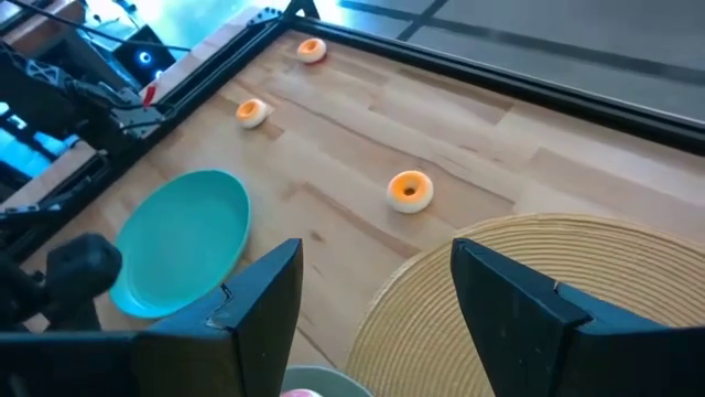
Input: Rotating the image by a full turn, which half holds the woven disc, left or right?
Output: right
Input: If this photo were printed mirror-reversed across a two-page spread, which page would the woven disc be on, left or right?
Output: left
